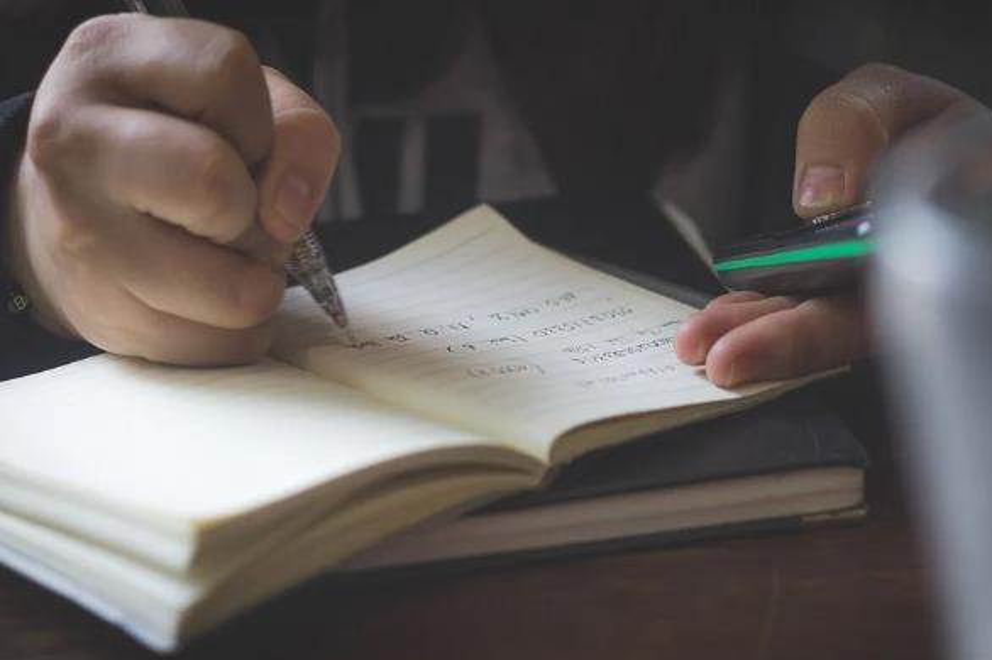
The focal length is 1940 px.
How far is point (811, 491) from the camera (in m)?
0.590
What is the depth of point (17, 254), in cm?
71.1
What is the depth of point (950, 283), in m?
0.411
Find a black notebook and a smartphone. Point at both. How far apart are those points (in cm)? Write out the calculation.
Black notebook: pixel (659, 491), depth ~ 58.0 cm
Smartphone: pixel (803, 256), depth ~ 63.8 cm
Difference in the image plane ~ 8.9 cm
Depth difference = 63.8 - 58.0 = 5.8 cm
Total distance = sqrt(difference in the image plane**2 + depth difference**2) = sqrt(8.9**2 + 5.8**2) = 10.6 cm
